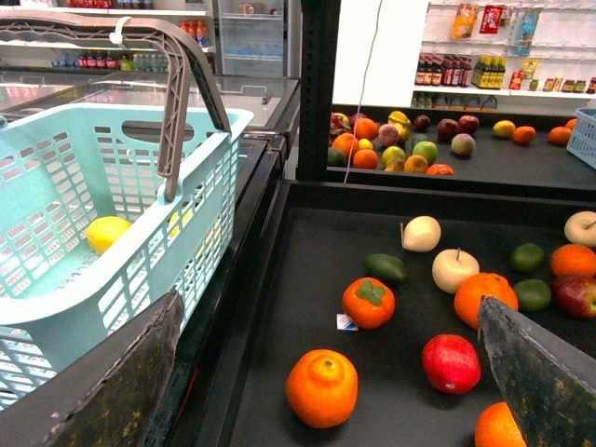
- How far is the shelf at column 298, row 307 from where the picture was taken?
- ~66.4 centimeters
- how far the mint basket at column 57, row 297 from the point at column 351, row 350
- ~47.5 centimeters
- What's the depth to the point at column 127, row 172?
- ~55.2 centimeters
- What's the distance from my viewpoint to the mint basket at column 57, row 297?
- ~18.6 centimeters
- the depth at the point at column 204, row 155?
- ~33.0 centimeters
- Estimate the distance from the camera to the point at column 32, row 20.
- ~28.5 centimeters
